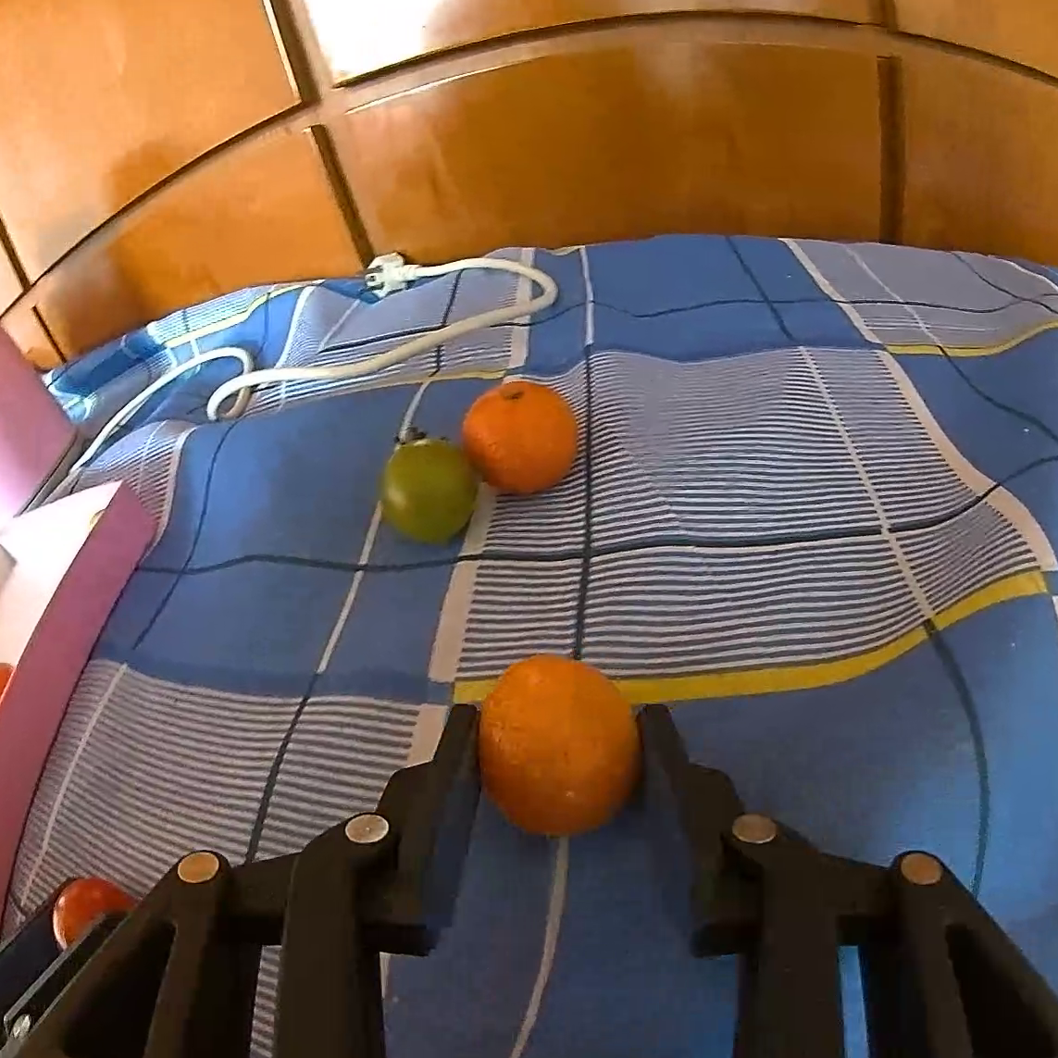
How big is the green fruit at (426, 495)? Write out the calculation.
Actual size ≈ 3.4 cm
Endpoints: (415, 540), (441, 439)
Size in the image = sqrt((441 - 415)^2 + (540 - 439)^2) = 104 px
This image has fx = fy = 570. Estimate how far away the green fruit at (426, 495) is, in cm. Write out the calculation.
Depth = focal length * actual size / size in the image = 570 * 3.4 / 104 = 18.6 cm
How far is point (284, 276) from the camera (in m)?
0.38
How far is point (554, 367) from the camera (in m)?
0.24
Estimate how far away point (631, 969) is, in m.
0.09
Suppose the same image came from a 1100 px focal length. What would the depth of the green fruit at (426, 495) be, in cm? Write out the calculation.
Depth = focal length * actual size / size in the image = 1100 * 3.4 / 104 = 36.0 cm
